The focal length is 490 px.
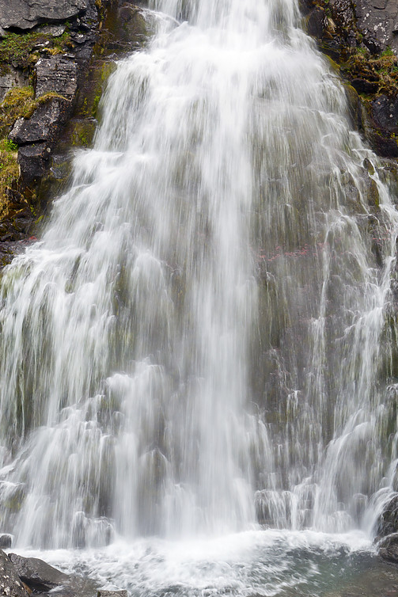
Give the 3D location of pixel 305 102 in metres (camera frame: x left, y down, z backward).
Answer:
(-3.15, -5.74, -15.00)

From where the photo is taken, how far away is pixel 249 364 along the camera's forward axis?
35.5 ft

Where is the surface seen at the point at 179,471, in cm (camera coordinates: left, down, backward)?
(41, 357, -970)

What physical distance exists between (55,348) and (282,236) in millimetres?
6054

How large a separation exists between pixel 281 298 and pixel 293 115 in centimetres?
614

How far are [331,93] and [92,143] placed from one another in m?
7.33

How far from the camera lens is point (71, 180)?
45.1ft

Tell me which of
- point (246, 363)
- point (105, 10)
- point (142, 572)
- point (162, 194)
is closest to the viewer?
point (142, 572)

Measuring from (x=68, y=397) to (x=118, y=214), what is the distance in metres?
4.96

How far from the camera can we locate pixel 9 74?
52.6 ft

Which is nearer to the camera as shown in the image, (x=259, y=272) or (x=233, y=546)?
(x=233, y=546)

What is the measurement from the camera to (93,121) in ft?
49.9

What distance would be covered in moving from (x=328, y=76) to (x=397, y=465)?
12086mm

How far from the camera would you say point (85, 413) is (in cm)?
1002

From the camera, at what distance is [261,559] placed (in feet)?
26.5

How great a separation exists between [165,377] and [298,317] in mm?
3325

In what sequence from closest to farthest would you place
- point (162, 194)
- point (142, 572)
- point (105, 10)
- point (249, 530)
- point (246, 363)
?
1. point (142, 572)
2. point (249, 530)
3. point (246, 363)
4. point (162, 194)
5. point (105, 10)

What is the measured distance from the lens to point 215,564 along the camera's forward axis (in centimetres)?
796

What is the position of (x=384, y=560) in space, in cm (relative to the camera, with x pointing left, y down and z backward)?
(-320, 452, -806)

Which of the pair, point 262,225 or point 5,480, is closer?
point 5,480

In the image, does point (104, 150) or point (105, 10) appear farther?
point (105, 10)

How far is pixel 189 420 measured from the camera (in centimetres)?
1020

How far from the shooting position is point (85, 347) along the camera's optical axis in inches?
418
